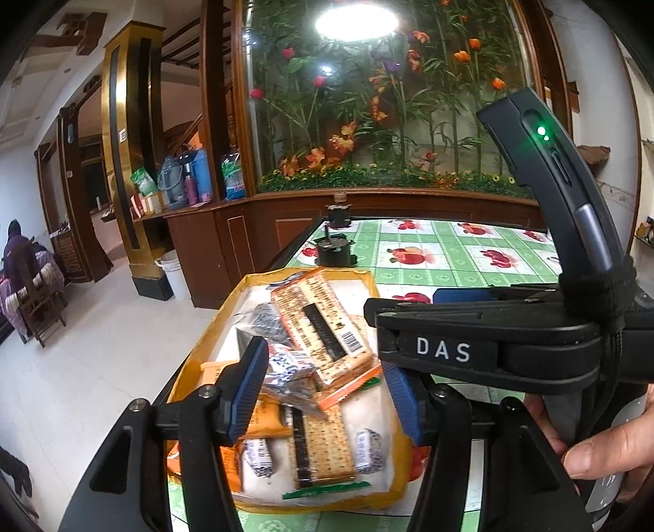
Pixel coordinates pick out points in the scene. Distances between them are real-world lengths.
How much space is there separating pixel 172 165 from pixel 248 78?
750 millimetres

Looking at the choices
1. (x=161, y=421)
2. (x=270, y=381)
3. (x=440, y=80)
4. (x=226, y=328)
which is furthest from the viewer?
(x=440, y=80)

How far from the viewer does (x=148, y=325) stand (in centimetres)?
155.9

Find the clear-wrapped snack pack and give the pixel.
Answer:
(288, 370)

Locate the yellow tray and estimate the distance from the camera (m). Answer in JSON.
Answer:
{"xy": [370, 280], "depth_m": 0.342}

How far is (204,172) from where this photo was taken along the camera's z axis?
1.395 m

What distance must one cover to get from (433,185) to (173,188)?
1609 mm

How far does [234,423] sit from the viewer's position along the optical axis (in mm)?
69

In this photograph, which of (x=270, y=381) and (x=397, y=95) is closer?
(x=270, y=381)

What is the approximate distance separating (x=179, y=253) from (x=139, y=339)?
0.710 metres

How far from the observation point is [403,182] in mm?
1299

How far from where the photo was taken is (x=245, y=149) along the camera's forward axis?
51.19 inches

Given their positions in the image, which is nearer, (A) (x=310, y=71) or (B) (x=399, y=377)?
(B) (x=399, y=377)

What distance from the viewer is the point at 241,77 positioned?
1.078 m

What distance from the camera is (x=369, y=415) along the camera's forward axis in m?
0.199

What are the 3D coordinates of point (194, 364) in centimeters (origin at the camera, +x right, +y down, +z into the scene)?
(-13.2, 9.0, 21.8)

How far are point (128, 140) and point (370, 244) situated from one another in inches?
78.98

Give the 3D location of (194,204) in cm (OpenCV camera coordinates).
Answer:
(-85.1, -45.8, 143.6)

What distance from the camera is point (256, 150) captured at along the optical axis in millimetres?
1352
